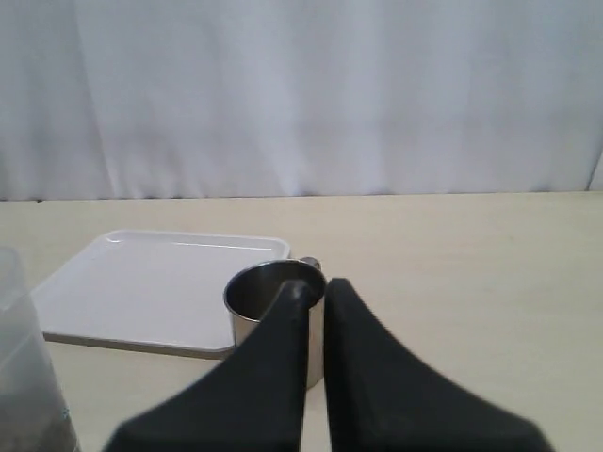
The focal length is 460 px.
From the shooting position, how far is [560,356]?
1.298 feet

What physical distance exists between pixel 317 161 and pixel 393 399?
653 mm

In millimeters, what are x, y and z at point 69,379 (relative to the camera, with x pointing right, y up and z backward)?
(-200, -149, -406)

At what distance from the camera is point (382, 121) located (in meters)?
0.670

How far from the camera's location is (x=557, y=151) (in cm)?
66.6

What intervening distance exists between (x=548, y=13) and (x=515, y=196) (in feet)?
0.817

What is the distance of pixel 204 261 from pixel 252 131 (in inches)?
8.78

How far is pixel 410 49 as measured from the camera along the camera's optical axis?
2.030ft

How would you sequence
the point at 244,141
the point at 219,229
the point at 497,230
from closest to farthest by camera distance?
the point at 497,230 < the point at 219,229 < the point at 244,141

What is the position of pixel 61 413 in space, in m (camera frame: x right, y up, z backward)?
(-0.160, -0.138, -0.314)

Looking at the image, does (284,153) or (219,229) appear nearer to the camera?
(219,229)

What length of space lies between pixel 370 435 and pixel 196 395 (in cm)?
2.5

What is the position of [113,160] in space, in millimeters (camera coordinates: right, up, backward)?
(-300, 76, -749)

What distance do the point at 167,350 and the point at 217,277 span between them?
0.123m

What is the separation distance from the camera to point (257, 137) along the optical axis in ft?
2.293

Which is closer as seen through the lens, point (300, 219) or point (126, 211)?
point (300, 219)

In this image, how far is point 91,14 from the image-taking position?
0.642m

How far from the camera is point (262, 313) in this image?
0.414m

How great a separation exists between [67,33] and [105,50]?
5.5cm

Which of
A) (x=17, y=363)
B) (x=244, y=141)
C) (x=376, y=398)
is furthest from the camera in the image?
(x=244, y=141)

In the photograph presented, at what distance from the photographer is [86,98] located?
0.703 m

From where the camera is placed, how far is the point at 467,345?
41.3 cm

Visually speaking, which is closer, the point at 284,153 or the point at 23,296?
the point at 23,296
